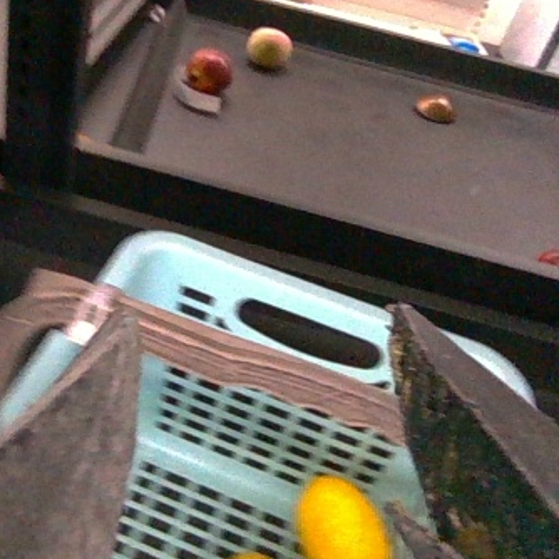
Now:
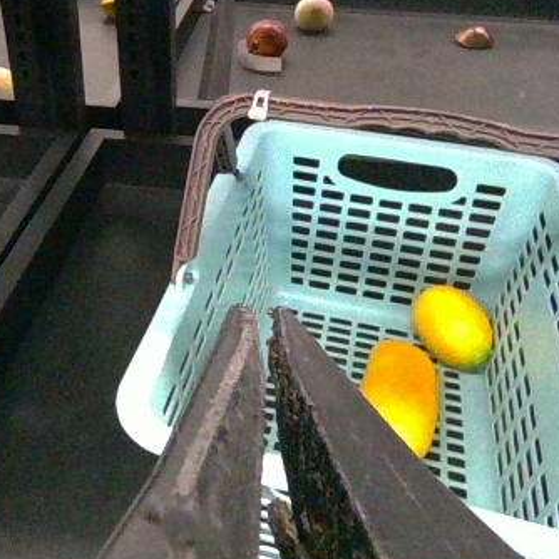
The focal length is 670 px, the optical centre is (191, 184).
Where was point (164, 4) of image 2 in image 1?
[72, 32]
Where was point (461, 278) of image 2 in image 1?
[365, 470]
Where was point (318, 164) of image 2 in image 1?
[211, 302]
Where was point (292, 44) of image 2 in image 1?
[237, 80]
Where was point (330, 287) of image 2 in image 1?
[204, 444]
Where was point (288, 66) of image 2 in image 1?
[229, 106]
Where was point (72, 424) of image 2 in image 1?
out of view
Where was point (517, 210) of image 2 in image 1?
hidden
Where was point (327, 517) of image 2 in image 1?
on the gripper
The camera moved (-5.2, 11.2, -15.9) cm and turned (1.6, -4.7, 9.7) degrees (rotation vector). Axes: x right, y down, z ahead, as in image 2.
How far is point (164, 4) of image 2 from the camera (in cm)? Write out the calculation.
Match in image 1: (72, 32)
Lens distortion: small
With the camera's turn undone = (72, 32) rotated by (-1.6, 4.7, -9.7) degrees = (106, 70)
Shift in y = 70 - 4 = 66 px
Pixels from centre = 70 - 184 = -114 px
Depth = (focal length * move down - pixels from centre * move ahead) / shift = (670 * 11.2 - (-114) * (-15.9)) / 66 = (7504 - 1812.6) / 66 = 5691.4 / 66 = 86.2 cm
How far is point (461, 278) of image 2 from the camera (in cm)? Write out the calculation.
Match in image 1: (365, 470)
Lens distortion: small
With the camera's turn undone = (365, 470) rotated by (-1.6, 4.7, -9.7) degrees = (477, 461)
Shift in y = 461 - 278 = 183 px
Pixels from centre = 461 - 184 = 277 px
Depth = (focal length * move down - pixels from centre * move ahead) / shift = (670 * 11.2 - 277 * (-15.9)) / 183 = (7504 - (-4404.3)) / 183 = 11908.3 / 183 = 65.1 cm
